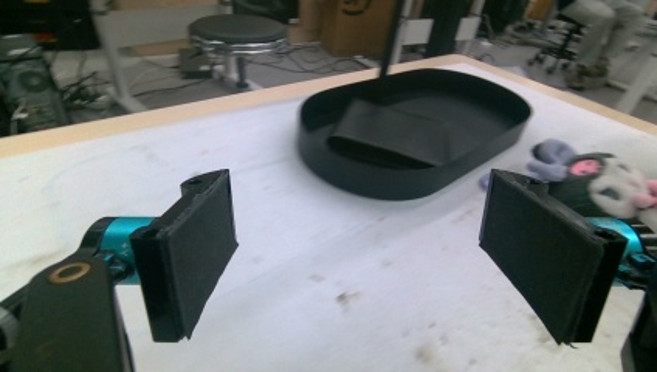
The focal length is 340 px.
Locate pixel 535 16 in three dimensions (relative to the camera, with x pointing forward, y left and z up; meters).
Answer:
(3.462, -2.169, 1.757)

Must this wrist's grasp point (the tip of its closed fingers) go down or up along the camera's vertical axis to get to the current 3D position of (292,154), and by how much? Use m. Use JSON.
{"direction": "up", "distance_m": 0.035}

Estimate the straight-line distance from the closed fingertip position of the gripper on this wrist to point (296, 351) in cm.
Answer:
9.6

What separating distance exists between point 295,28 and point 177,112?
2.56m

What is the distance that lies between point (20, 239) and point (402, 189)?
0.25 meters

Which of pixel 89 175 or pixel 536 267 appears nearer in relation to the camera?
pixel 536 267

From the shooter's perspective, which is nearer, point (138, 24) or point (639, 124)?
point (639, 124)

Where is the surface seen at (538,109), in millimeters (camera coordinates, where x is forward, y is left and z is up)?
(469, -298, 107)

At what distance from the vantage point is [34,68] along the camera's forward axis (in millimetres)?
1173

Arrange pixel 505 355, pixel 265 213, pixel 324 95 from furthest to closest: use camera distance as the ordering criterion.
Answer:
1. pixel 324 95
2. pixel 265 213
3. pixel 505 355

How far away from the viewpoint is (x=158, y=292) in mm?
69

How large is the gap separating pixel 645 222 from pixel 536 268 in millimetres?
213

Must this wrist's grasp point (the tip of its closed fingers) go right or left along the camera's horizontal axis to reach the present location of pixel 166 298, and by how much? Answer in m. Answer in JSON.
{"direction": "left", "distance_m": 0.044}

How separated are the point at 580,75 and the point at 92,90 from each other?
3.42 meters

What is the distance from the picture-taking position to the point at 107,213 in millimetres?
226

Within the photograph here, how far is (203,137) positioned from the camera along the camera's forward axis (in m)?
0.32

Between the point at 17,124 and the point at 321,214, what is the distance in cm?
141.1

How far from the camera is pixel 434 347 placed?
0.17 meters

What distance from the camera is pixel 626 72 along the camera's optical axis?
2.76m

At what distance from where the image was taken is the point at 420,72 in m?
0.43

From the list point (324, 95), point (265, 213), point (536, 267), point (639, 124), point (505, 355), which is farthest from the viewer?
point (639, 124)

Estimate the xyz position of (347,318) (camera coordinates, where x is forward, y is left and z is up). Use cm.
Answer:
(18.2, -1.1, -7.3)

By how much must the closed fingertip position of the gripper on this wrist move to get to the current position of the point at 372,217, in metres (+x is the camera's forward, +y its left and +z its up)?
(0.138, -0.023, -0.018)

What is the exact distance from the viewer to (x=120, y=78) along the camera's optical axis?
58.92 inches

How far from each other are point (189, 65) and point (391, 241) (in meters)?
2.10

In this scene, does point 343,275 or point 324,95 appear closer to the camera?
point 343,275

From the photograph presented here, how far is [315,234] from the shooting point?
230mm
